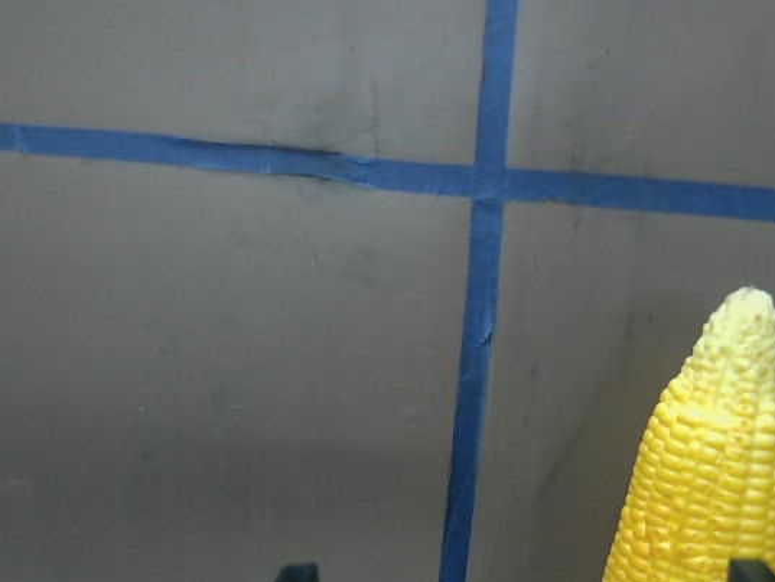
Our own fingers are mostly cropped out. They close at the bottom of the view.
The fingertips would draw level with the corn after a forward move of 2.0 cm.
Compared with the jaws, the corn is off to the right.
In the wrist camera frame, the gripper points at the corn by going up.
